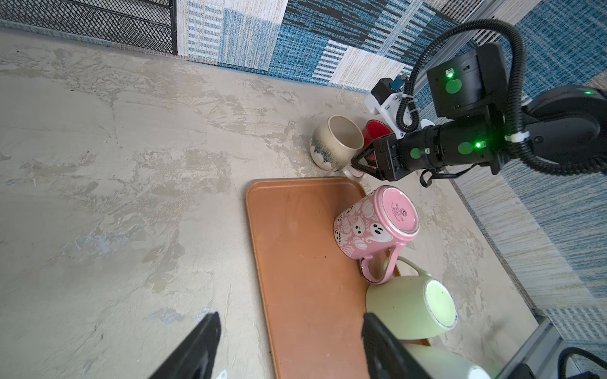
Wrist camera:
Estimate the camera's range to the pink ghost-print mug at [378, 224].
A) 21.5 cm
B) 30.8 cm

B

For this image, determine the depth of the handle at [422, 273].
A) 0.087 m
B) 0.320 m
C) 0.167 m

B

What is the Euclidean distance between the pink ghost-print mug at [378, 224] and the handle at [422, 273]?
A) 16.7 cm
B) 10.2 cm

B

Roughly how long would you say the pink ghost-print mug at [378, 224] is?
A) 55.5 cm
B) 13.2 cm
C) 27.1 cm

B

